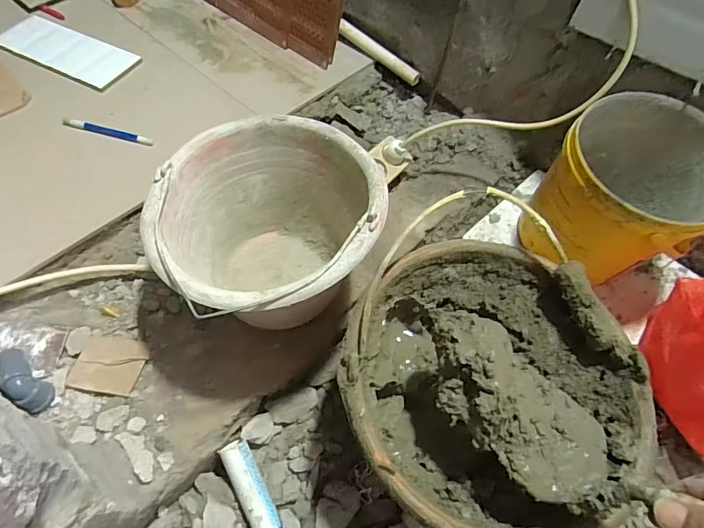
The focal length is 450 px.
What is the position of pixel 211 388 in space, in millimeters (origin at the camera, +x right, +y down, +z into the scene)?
(-163, 144, 509)

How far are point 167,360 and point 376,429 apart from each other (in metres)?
0.275

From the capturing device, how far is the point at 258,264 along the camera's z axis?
24.30 inches

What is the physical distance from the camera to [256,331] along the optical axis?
1.786ft

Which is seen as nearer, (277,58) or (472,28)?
(472,28)

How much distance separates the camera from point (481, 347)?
365 mm

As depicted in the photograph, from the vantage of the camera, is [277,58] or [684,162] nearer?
[684,162]

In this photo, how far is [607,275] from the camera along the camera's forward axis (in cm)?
62.8

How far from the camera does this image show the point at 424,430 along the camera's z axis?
18.81 inches

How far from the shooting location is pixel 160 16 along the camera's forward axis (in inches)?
33.04

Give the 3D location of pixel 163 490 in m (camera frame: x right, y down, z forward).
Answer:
(-0.196, 0.235, 0.453)

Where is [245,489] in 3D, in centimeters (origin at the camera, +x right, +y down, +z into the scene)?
(-11.9, 24.9, 49.1)

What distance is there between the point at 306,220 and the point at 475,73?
1.203 ft

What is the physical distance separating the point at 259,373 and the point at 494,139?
546 millimetres

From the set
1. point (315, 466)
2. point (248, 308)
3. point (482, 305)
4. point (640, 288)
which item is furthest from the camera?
point (640, 288)

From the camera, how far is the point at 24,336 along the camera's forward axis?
1.646 ft

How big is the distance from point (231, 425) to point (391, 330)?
21.3 cm

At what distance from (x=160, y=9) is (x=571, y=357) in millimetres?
920

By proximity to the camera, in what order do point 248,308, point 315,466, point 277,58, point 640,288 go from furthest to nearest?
1. point 277,58
2. point 640,288
3. point 315,466
4. point 248,308

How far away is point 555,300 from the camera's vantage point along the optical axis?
477 mm

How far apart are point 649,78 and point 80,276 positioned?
30.30 inches

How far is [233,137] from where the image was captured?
533mm

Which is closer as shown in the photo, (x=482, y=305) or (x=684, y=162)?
(x=482, y=305)
